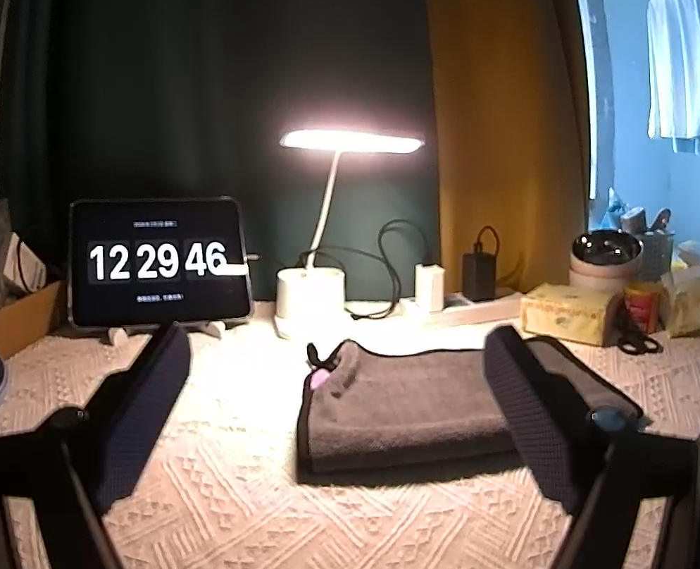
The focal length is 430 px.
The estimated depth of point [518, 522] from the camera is 24 cm.
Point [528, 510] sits 25 cm from the camera.
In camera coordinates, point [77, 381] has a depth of 38 cm.
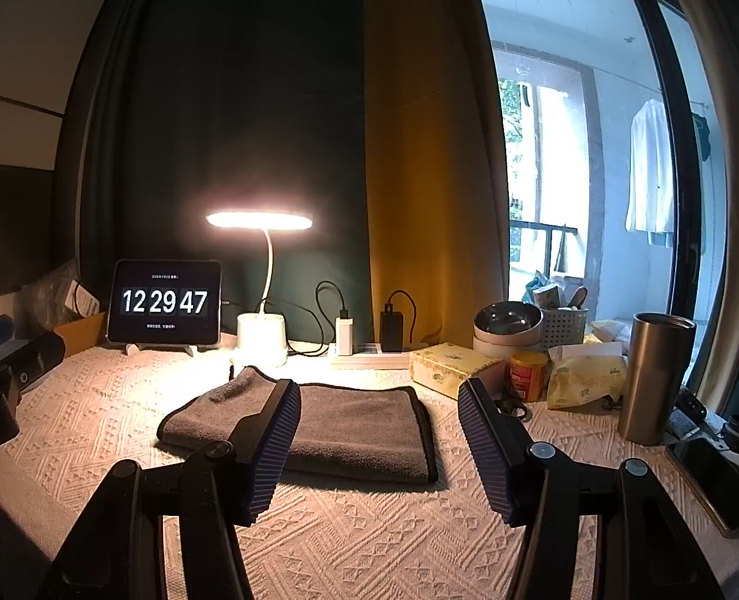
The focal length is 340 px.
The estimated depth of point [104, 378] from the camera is 41 cm.
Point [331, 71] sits 54 cm from the camera.
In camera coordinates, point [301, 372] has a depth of 55 cm.
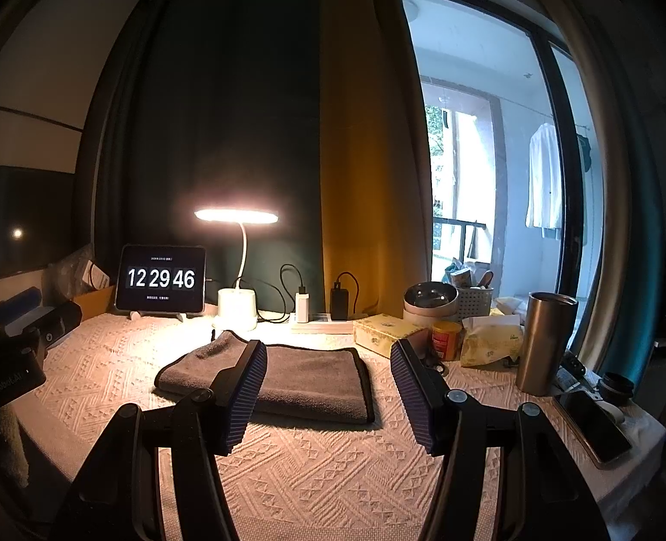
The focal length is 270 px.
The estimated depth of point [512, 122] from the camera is 174 cm.
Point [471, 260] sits 228 cm from the camera.
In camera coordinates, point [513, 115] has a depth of 171 cm.
